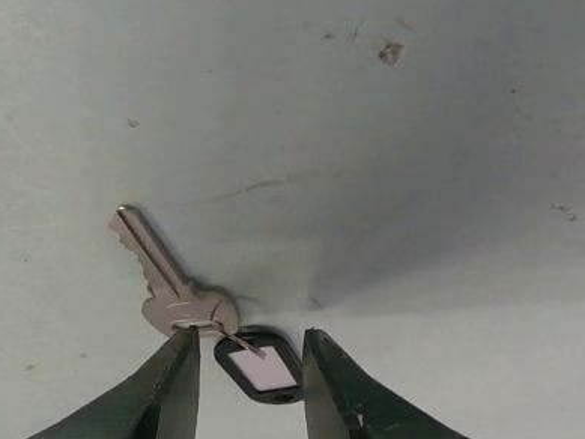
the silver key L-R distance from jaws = Left by 1.8 centimeters
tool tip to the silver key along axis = 0.9 centimeters
